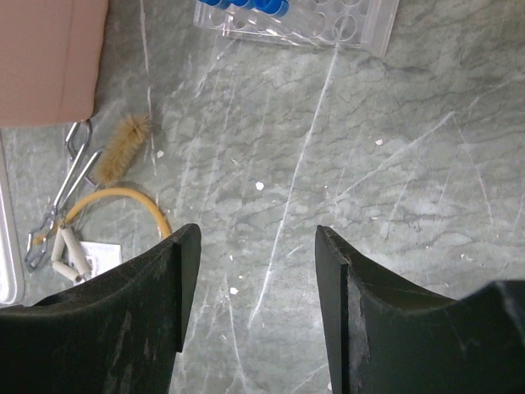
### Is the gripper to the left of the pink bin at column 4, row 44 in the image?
no

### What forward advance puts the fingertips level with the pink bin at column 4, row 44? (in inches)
7.4 inches

